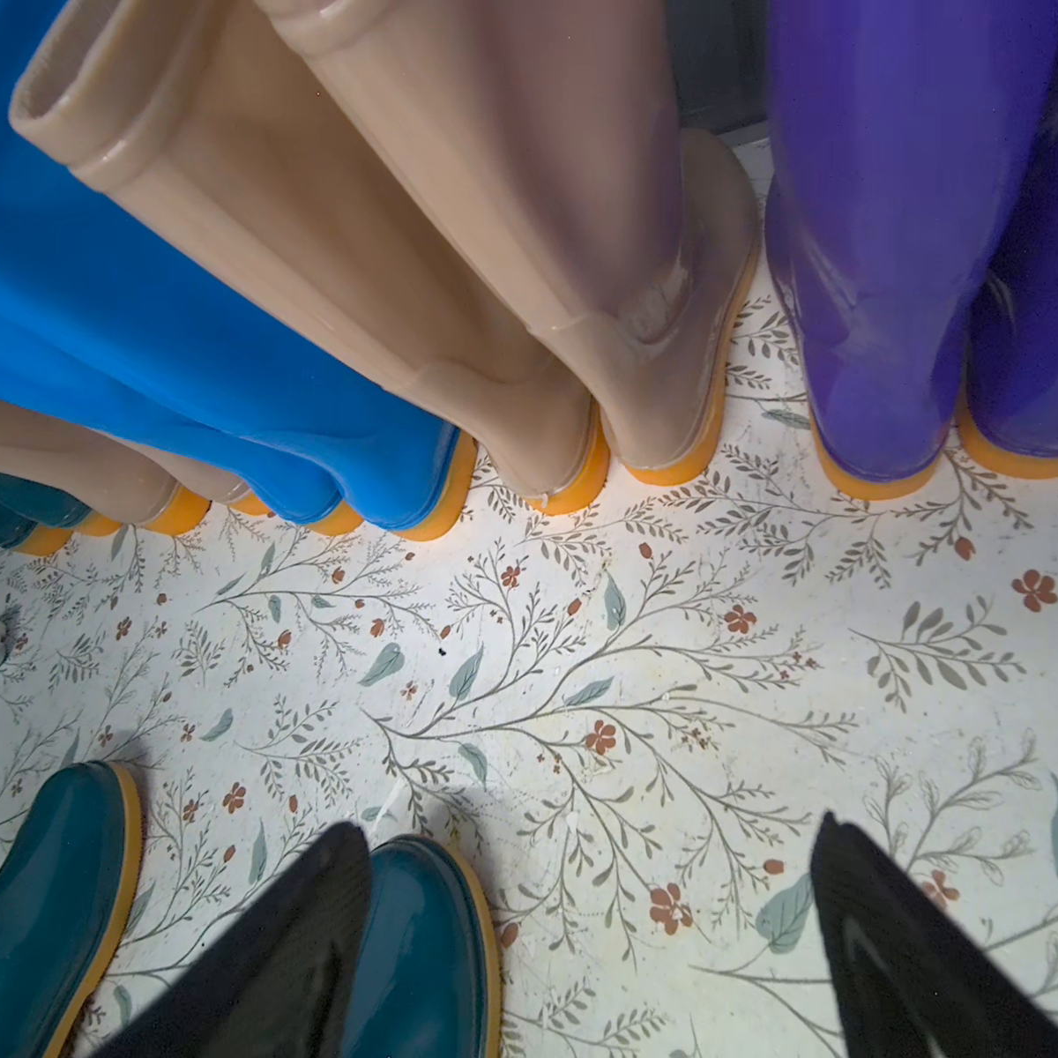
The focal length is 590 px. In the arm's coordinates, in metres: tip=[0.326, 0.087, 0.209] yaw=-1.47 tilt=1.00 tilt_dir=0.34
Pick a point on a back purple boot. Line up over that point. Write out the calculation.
Back purple boot: at (904, 104)
Where the gripper would land: (755, 862)
Gap right in the image: about 0.071 m
Gap up in the image: about 0.125 m
Image right, in the arm's axes = (cos(yaw), sin(yaw)) = (cos(-1.47), sin(-1.47)) = (0.101, -0.995)
Image up, in the arm's axes = (-sin(yaw), cos(yaw)) = (0.995, 0.101)
Move = gap right * image right + gap up * image up = 0.071 * (0.101, -0.995) + 0.125 * (0.995, 0.101) = (0.132, -0.058) m
New position = tip + move = (0.326, 0.087) + (0.132, -0.058) = (0.458, 0.029) m
Distance to move = sqrt(0.132^2 + (-0.058)^2) = 0.144 m
Lined up before moving (within 0.02 m)? 0.144 >= 0.02, so no
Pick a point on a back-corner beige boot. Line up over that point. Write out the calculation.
Back-corner beige boot: at (510, 100)
Where the gripper would land: (755, 862)
Gap right in the image: about -0.016 m
Gap up in the image: about 0.161 m
Image right, in the arm's axes = (cos(yaw), sin(yaw)) = (cos(-1.47), sin(-1.47)) = (0.101, -0.995)
Image up, in the arm's axes = (-sin(yaw), cos(yaw)) = (0.995, 0.101)
Move = gap right * image right + gap up * image up = -0.016 * (0.101, -0.995) + 0.161 * (0.995, 0.101) = (0.159, 0.032) m
New position = tip + move = (0.326, 0.087) + (0.159, 0.032) = (0.485, 0.119) m
Distance to move = sqrt(0.159^2 + 0.032^2) = 0.162 m
Lined up before moving (within 0.02 m)? 0.162 >= 0.02, so no
